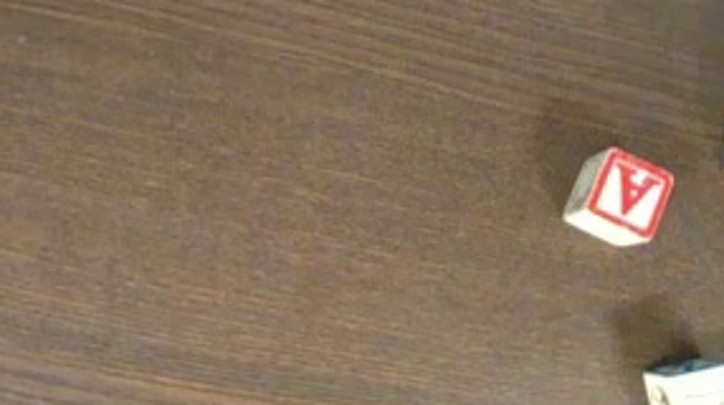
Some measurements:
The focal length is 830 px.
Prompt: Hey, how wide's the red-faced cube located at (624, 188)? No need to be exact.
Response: 0.04 m.

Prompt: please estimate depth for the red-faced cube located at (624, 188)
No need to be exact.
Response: 0.33 m.

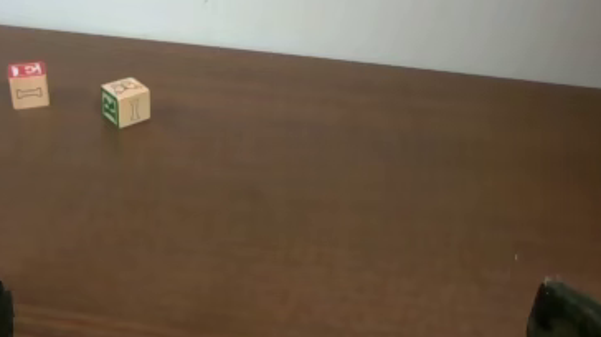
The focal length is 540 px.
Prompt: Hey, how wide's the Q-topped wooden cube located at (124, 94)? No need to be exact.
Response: 0.04 m.

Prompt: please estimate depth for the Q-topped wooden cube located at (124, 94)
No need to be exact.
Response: 0.45 m.

